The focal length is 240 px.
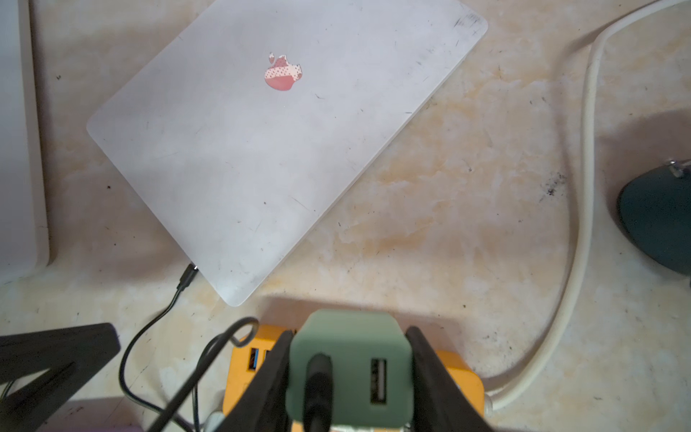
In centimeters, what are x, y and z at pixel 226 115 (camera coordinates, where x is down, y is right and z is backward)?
(-7.8, -10.5, -20.9)

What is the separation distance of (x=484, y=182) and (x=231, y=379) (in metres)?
0.228

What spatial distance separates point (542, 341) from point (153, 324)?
0.298 metres

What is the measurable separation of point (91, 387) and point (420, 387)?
263 mm

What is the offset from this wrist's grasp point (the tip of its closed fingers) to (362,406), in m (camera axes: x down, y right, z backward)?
(0.004, 0.004, 0.022)

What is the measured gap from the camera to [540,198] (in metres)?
0.194

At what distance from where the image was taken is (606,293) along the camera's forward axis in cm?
17.8

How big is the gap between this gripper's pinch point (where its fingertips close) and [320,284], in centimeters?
9.9

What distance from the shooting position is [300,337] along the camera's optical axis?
80mm

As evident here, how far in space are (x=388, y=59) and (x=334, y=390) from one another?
0.223 m

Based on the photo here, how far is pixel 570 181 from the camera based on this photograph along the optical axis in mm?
195

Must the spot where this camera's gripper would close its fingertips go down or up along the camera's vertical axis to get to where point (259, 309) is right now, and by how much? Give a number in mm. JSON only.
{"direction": "down", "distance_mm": 21}

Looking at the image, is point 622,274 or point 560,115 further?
point 560,115

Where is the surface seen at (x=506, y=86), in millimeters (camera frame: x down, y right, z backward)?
(-104, 140, -213)

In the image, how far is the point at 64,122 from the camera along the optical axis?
0.766 ft

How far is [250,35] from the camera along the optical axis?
222mm

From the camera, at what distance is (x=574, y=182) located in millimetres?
195

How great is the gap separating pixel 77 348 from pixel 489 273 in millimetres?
248

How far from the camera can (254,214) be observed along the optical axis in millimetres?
191

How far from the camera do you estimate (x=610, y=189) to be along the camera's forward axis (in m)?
0.192

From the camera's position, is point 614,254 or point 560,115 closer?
point 614,254

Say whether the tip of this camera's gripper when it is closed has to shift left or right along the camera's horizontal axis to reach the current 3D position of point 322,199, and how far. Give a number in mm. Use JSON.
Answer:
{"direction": "left", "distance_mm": 20}

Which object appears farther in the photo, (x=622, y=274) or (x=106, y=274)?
(x=106, y=274)

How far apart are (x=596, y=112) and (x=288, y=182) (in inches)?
10.42

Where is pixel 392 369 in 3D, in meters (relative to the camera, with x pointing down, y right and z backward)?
(0.046, 0.014, -0.076)
